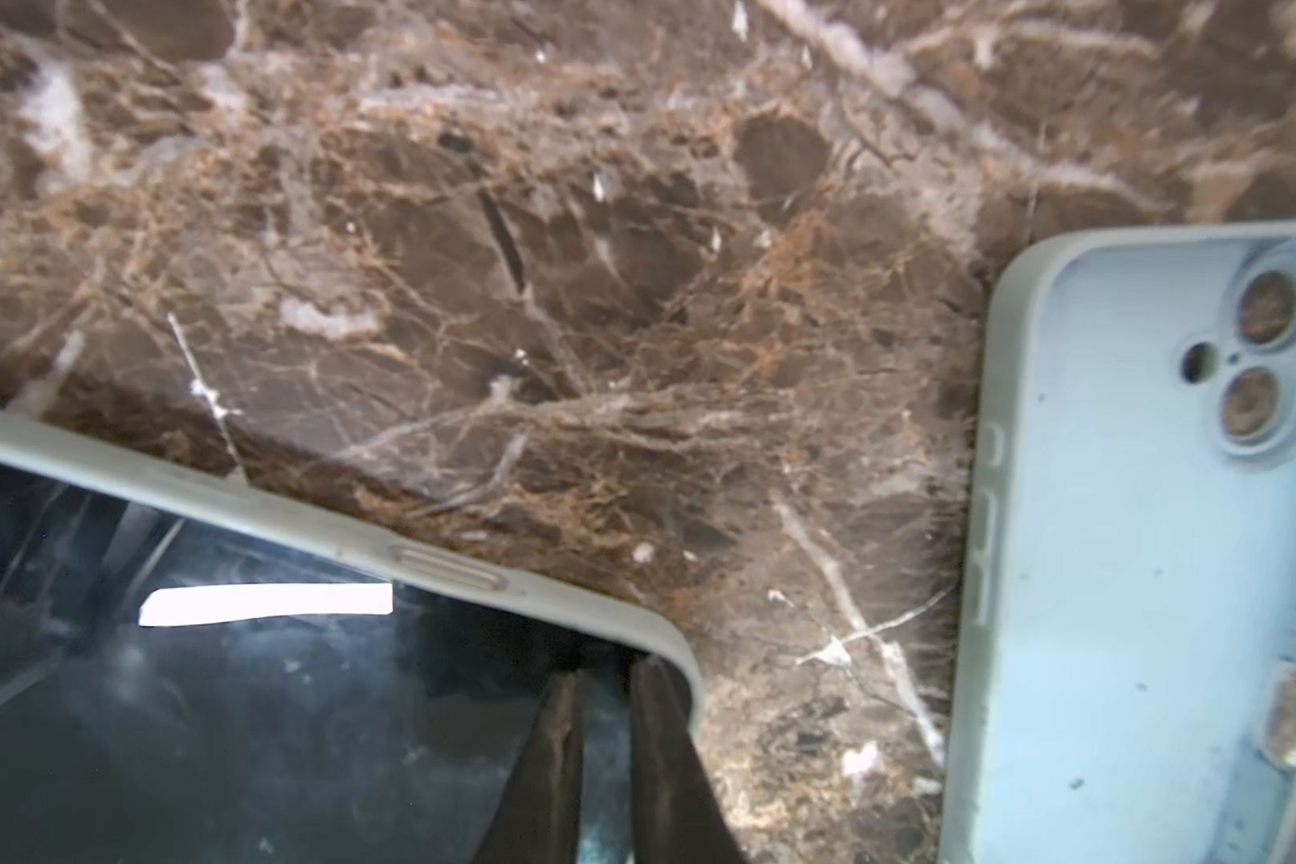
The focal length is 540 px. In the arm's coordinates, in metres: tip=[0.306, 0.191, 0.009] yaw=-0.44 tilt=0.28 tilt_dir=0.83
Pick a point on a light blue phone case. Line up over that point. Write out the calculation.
Light blue phone case: at (1168, 567)
Where the gripper would land: (599, 677)
Gap right in the picture ≈ 0.118 m
Gap up in the picture ≈ 0.012 m
Picture right, in the arm's axes = (cos(yaw), sin(yaw)) = (cos(-0.44), sin(-0.44)) = (0.905, -0.426)
Picture up, in the arm's axes = (-sin(yaw), cos(yaw)) = (0.426, 0.905)
Move = gap right × picture right + gap up × picture up = 0.118 × (0.905, -0.426) + 0.012 × (0.426, 0.905) = (0.112, -0.039) m
Target = tip + move = (0.306, 0.191) + (0.112, -0.039) = (0.418, 0.152) m
Distance to move = √(0.112² + (-0.039)²) = 0.119 m
Already lined up (within 0.02 m)? 0.119 ≥ 0.02, so no
